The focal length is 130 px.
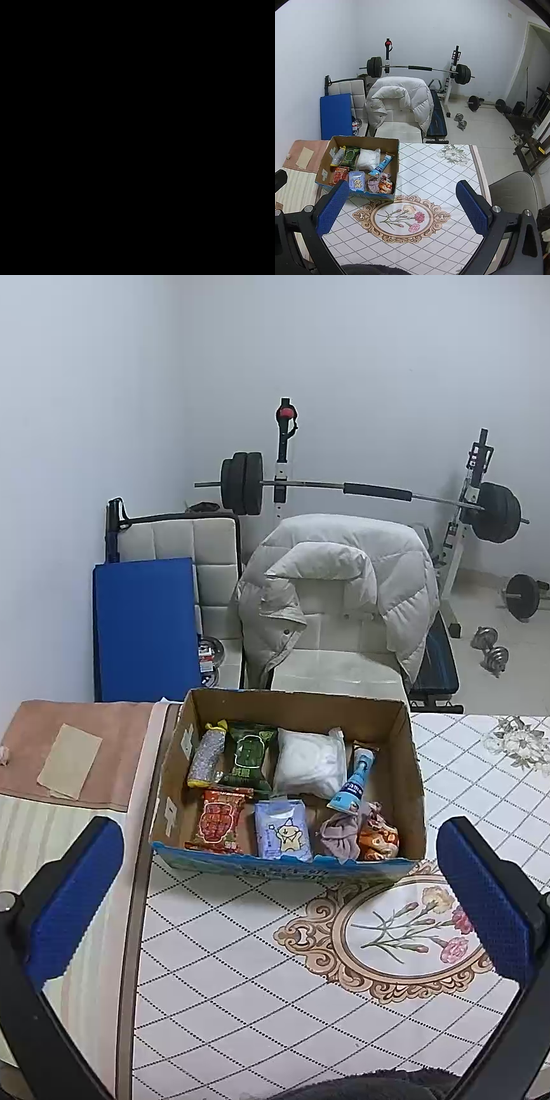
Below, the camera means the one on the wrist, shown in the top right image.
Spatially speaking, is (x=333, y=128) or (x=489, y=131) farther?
(x=489, y=131)

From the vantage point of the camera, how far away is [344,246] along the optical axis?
1.080 feet

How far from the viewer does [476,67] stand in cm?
191.0

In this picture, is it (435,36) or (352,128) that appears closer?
(352,128)

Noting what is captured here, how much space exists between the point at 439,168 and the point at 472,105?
200.7cm

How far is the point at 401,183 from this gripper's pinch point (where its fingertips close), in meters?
0.459

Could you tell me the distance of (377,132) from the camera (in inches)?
44.70

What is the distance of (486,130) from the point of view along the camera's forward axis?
77.16 inches

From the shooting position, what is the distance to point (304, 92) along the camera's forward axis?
26.89 inches

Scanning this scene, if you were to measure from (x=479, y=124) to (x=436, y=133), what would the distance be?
3.117 ft

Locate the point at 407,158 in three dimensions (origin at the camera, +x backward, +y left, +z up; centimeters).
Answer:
(-64.3, 2.2, -10.5)

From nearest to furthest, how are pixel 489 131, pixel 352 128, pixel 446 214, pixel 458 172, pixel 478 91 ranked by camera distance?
pixel 446 214 → pixel 458 172 → pixel 352 128 → pixel 489 131 → pixel 478 91

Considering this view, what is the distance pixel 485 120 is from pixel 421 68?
1439 millimetres

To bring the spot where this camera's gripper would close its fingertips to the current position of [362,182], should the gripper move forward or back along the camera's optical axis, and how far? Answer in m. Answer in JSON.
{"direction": "forward", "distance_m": 0.375}

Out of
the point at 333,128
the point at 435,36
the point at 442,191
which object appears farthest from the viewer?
the point at 435,36

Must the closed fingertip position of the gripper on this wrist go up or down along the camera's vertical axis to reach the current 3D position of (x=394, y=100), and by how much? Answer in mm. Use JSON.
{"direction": "up", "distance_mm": 360}

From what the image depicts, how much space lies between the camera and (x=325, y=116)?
96.0cm

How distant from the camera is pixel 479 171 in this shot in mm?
627

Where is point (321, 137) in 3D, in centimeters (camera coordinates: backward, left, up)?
(-98.6, 82.9, 1.5)

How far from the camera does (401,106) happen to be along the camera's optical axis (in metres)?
1.108

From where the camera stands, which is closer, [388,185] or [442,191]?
[388,185]

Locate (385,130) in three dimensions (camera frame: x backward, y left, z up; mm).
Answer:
(-1159, 236, 63)

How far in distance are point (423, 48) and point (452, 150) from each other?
1.765m

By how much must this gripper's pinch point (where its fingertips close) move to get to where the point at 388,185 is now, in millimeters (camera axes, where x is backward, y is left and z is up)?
(-352, 82, -146)

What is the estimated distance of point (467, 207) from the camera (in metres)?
0.090

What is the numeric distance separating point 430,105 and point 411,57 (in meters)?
1.234

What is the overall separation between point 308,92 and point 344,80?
361mm
